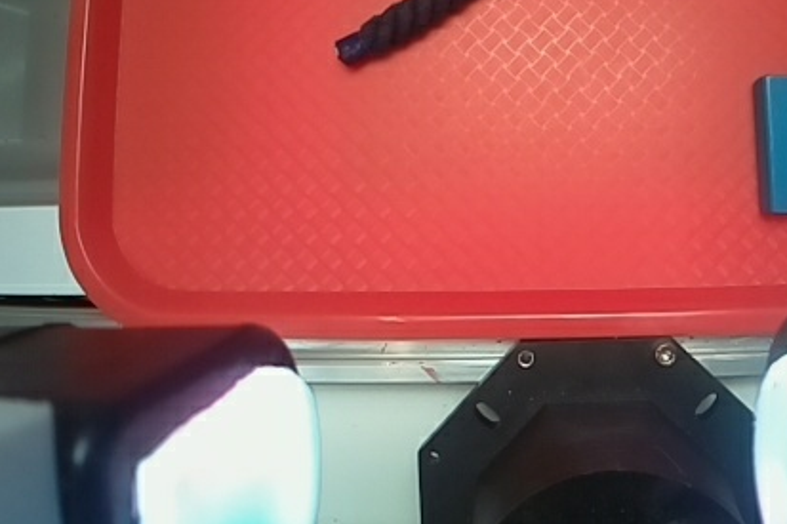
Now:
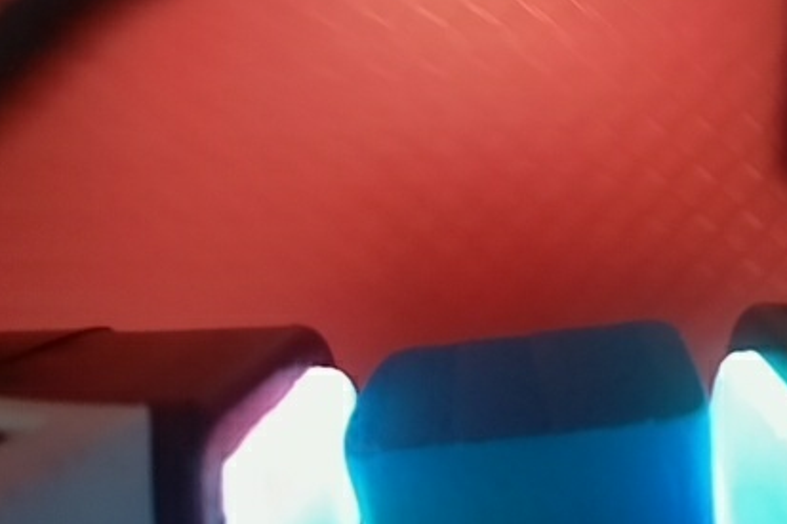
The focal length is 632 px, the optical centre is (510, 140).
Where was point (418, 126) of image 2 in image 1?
[654, 32]
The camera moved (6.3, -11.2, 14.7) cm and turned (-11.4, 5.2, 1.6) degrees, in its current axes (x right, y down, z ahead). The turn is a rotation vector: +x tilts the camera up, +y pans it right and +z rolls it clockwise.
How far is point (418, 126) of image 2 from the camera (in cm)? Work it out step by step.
In image 1: (654, 32)
Lens distortion: small
Corrected for the turn = (654, 32) rotated by (11.4, -5.2, -1.6) degrees = (596, -104)
Disparity in y = -104 - 126 = -230 px
Pixels from centre = -104 - 140 = -244 px
Depth = (focal length · move down - pixels from centre · move ahead) / disparity = (632 · (-11.2) - (-244) · 14.7) / (-230) = (-7078.4 - (-3586.8)) / (-230) = -3491.6 / (-230) = 15.2 cm
